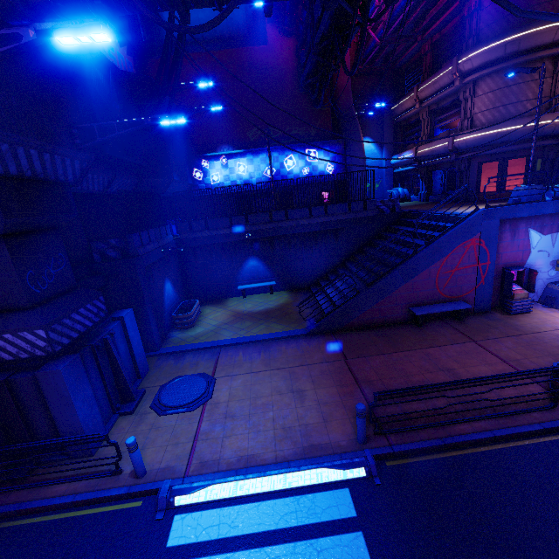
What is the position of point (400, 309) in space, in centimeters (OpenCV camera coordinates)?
(547, 136, 1263)

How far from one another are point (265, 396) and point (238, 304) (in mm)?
8781

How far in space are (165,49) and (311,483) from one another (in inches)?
520

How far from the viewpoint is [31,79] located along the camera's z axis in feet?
22.2

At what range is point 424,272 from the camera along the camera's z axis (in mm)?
12227

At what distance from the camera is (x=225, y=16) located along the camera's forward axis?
5.23 m

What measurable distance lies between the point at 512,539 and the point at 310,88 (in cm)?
2592

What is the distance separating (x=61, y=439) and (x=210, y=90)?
77.6 ft

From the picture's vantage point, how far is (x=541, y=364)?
8984 millimetres

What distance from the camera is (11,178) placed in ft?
21.9

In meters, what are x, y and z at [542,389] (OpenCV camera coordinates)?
(7.49, 3.14, 7.95)

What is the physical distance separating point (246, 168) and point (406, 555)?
22901 millimetres

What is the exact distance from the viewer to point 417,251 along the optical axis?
12.1 meters

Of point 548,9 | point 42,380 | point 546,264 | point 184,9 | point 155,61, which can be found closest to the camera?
point 184,9

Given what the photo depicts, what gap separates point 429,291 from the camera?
12492mm

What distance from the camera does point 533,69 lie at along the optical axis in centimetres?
1197

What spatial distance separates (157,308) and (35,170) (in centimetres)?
745

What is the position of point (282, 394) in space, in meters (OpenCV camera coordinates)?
(0.10, 3.70, 9.02)

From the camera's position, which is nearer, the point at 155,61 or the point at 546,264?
the point at 546,264

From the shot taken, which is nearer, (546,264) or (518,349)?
(518,349)

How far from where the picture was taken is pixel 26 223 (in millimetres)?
7109

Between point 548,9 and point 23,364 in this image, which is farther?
point 548,9

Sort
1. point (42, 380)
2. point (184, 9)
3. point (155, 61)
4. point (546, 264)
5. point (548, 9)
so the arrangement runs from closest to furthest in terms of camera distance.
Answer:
point (184, 9) < point (42, 380) < point (546, 264) < point (548, 9) < point (155, 61)
